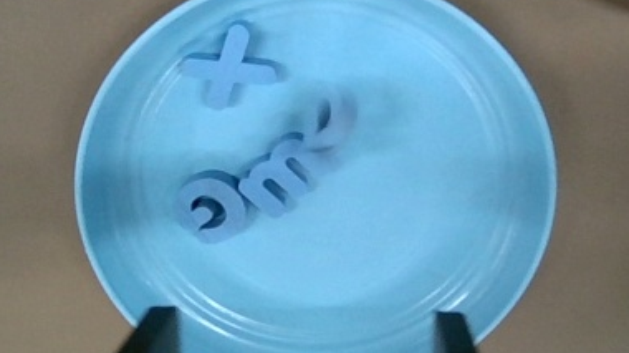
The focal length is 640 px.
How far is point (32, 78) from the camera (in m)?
0.267
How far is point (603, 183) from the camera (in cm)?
29.3
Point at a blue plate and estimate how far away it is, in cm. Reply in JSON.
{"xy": [427, 216], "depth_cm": 29.0}
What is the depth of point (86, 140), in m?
0.249
